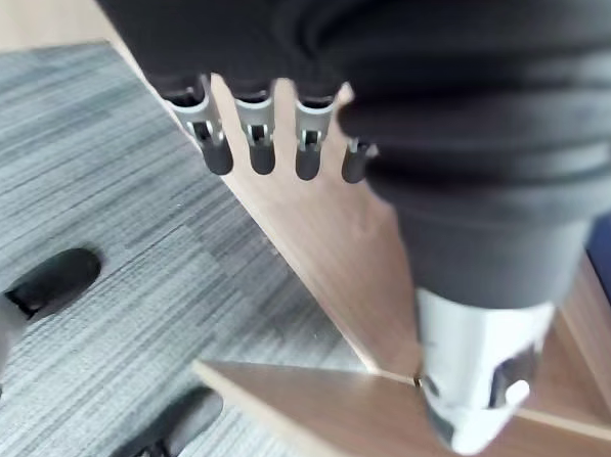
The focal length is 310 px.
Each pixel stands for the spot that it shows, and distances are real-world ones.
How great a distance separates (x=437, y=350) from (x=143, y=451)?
0.55 metres

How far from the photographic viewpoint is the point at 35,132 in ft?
1.59

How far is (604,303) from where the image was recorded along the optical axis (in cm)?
32.9

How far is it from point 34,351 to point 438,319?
58.4cm

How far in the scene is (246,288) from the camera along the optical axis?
61.3cm

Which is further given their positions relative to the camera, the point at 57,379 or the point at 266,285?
the point at 266,285

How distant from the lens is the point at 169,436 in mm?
470

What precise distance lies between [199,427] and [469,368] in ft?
1.85

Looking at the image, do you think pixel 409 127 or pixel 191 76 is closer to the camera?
pixel 409 127

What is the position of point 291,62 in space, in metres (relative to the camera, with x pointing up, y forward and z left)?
(0.034, 0.064, 0.003)

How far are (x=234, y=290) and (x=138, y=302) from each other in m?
0.16

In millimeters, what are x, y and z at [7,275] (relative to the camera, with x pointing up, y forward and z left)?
(-67, 441, 423)

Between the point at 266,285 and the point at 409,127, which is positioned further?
the point at 266,285

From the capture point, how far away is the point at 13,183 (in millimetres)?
461

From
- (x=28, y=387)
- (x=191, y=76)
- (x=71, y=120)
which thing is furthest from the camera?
(x=71, y=120)

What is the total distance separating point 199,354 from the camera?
548 mm

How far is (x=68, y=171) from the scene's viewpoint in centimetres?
49.7

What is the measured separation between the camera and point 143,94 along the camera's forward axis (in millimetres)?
576

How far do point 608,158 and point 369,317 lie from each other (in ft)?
1.94

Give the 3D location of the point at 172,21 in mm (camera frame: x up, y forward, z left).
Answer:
(40, 62, 26)

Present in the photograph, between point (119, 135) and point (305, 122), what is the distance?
1.731ft

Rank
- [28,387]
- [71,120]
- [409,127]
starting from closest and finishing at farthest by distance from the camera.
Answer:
[409,127], [28,387], [71,120]

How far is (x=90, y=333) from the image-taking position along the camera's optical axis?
0.48m
